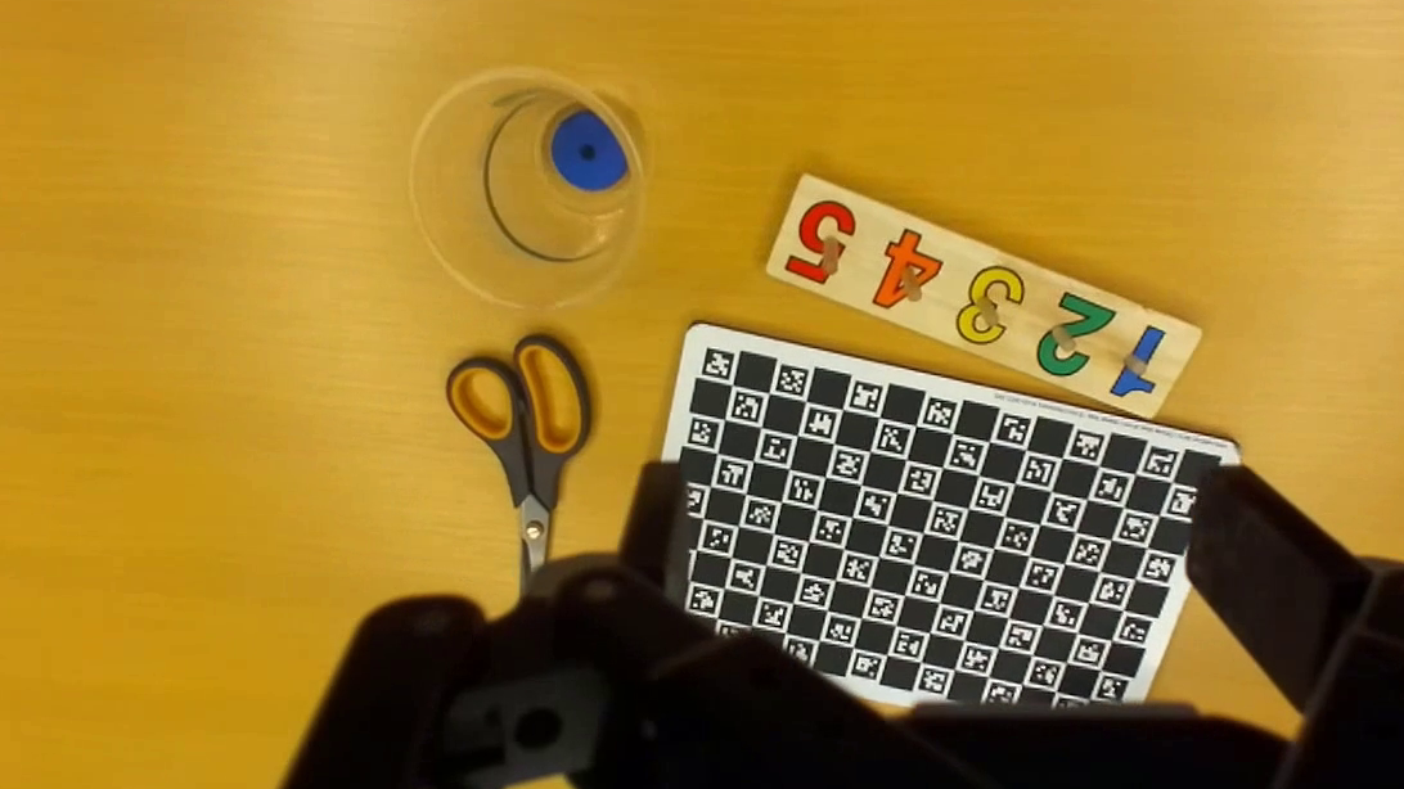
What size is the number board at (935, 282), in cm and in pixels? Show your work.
True size ≈ 21.5 cm
Edge pixels: (783, 223), (1178, 376)
Size in pixels = √((1178 - 783)² + (376 - 223)²) = 424 px
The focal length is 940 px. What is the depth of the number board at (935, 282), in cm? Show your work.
Depth = focal length · true size / size in pixels = 940 · 21.5 / 424 = 47.7 cm
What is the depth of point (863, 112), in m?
0.46
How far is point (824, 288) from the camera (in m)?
0.48
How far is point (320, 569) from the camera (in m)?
0.57
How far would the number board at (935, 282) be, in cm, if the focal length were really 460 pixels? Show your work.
Depth = focal length · true size / size in pixels = 460 · 21.5 / 424 = 23.3 cm
